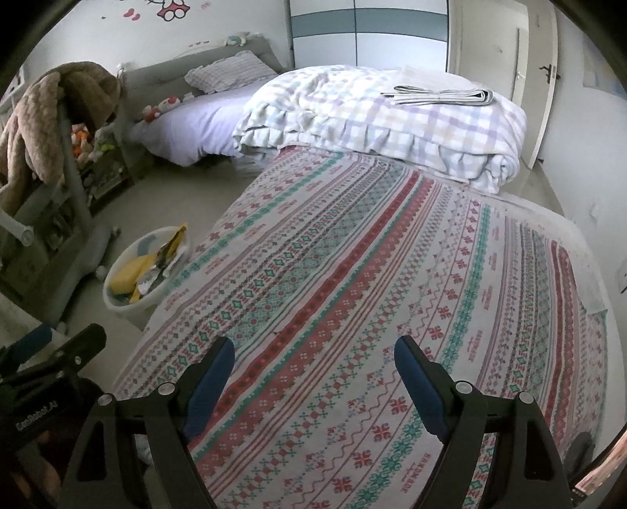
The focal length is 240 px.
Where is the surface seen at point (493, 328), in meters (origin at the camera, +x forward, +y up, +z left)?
(0.213, -0.060, -0.200)

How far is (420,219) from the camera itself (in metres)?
0.329

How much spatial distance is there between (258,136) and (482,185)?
0.523m

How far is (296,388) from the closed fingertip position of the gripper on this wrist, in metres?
0.093

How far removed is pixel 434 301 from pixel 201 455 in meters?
0.280

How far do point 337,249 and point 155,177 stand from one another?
1539 mm

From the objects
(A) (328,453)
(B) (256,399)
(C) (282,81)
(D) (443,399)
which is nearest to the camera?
(D) (443,399)

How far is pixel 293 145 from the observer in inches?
19.69

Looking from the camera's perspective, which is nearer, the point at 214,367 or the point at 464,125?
the point at 214,367

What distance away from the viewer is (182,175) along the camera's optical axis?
45.84 inches

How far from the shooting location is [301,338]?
22.7 centimetres

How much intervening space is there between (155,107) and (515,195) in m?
1.630

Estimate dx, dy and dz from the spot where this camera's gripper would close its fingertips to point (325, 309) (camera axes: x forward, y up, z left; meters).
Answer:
(0.117, 0.002, -0.010)

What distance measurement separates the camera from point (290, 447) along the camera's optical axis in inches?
6.41

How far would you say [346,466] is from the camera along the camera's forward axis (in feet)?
0.492

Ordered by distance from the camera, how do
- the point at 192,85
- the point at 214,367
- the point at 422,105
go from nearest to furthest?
the point at 214,367 < the point at 422,105 < the point at 192,85

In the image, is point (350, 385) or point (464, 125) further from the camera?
point (464, 125)

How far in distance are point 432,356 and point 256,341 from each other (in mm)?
172

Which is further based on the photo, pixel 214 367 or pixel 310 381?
pixel 310 381

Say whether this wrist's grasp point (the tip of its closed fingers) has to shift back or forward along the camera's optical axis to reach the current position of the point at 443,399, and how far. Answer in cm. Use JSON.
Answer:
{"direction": "back", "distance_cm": 6.5}

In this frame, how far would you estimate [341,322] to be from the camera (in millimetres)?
236

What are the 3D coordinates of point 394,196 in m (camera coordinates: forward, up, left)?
(0.366, 0.129, -0.128)

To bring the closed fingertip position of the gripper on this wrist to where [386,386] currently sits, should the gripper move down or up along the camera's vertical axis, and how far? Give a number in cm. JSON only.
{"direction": "down", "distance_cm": 6.2}

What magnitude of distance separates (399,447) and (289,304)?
177 mm

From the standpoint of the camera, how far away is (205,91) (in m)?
1.168

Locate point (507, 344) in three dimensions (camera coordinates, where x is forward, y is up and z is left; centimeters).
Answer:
(19.8, -7.7, -21.4)

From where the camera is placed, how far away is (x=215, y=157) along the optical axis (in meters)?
1.144
